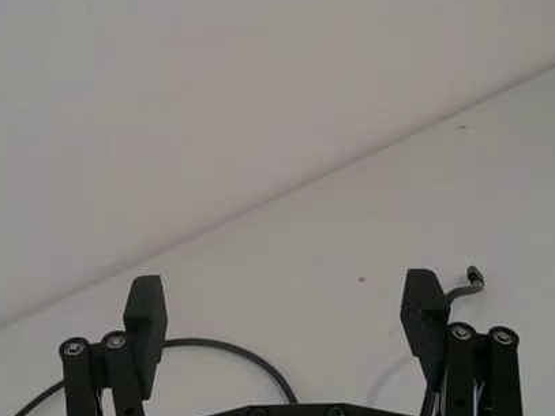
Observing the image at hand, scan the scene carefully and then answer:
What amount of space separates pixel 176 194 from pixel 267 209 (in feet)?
0.305

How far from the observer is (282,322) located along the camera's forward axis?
38.1 cm

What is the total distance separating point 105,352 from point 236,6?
0.385 m

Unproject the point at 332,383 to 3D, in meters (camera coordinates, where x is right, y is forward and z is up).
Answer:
(0.033, 0.319, -0.107)

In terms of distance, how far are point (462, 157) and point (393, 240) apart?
15.6 centimetres

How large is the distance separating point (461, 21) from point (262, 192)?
0.938 feet

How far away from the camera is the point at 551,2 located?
66.0 centimetres

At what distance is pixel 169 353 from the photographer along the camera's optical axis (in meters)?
0.374

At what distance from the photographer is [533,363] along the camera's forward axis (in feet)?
0.982

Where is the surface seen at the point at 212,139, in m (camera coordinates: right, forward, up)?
(-0.060, 0.500, 0.062)

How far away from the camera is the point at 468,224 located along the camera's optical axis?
17.26 inches

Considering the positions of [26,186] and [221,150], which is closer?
[26,186]

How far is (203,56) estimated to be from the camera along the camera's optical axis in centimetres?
46.7

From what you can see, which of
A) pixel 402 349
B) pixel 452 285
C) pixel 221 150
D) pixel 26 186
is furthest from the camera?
pixel 221 150

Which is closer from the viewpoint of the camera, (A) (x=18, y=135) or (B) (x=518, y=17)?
(A) (x=18, y=135)

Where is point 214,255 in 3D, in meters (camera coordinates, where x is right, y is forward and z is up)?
(-0.056, 0.483, -0.043)

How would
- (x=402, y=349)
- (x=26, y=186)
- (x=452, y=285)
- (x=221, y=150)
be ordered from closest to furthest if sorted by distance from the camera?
1. (x=402, y=349)
2. (x=452, y=285)
3. (x=26, y=186)
4. (x=221, y=150)

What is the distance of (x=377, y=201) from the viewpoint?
50.4cm

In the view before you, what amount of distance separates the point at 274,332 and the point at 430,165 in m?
0.263

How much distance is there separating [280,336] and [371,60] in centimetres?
31.7

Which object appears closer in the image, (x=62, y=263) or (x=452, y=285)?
(x=452, y=285)

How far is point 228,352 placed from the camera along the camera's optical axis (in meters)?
0.364

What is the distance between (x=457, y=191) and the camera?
1.604 ft
